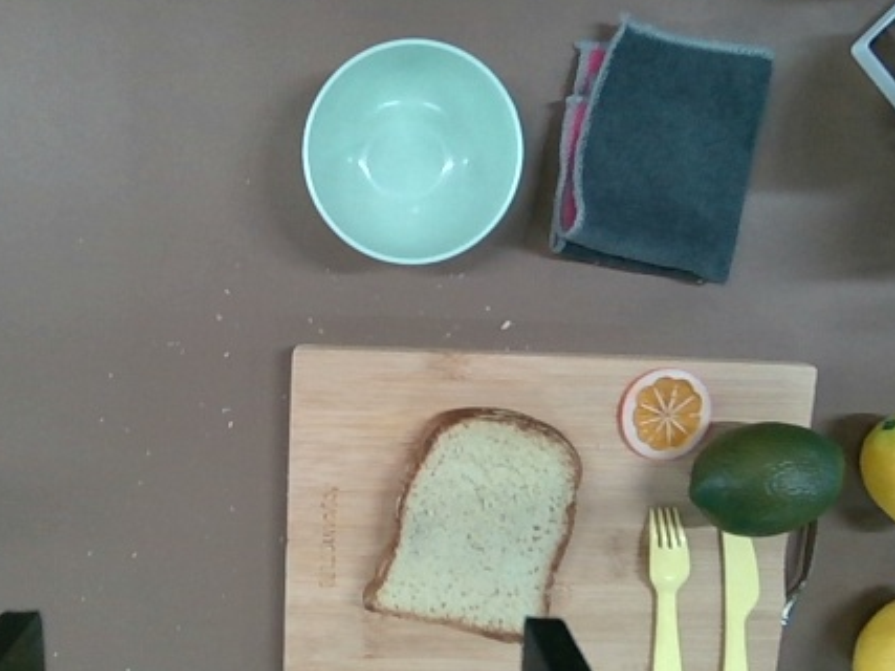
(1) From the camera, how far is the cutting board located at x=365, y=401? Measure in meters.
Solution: 0.502 meters.
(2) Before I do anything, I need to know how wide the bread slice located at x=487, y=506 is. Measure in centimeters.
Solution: 10.9 centimeters.
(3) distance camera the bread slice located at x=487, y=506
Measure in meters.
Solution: 0.502 meters.
